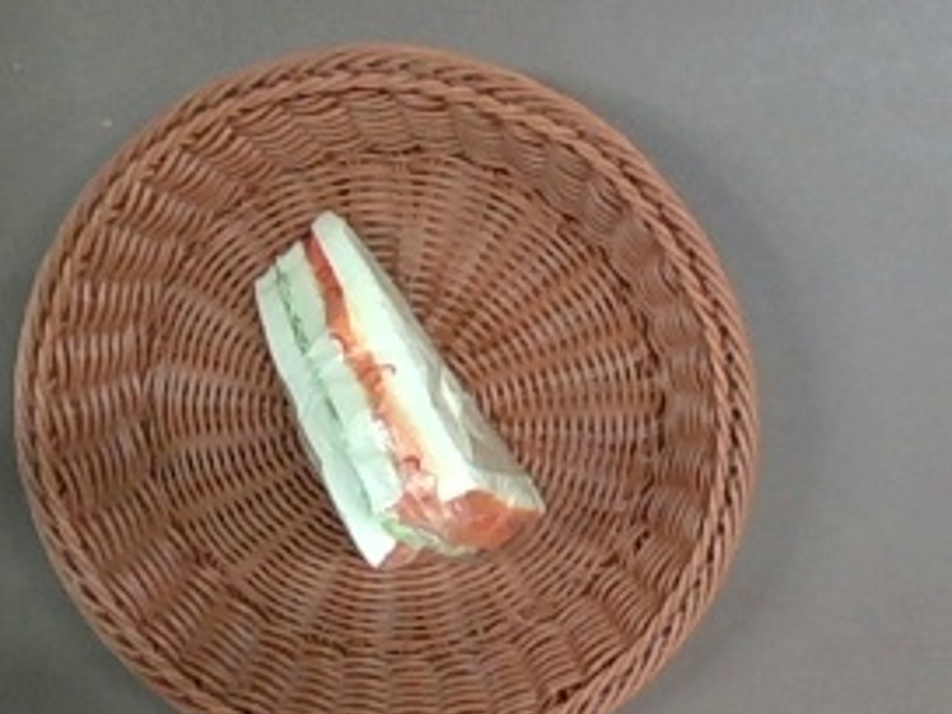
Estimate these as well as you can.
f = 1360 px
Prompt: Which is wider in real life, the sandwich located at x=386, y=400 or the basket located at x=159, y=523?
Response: the basket

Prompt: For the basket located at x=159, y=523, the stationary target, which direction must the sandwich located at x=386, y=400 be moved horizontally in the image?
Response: left

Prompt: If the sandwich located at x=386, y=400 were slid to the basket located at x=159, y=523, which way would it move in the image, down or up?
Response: down

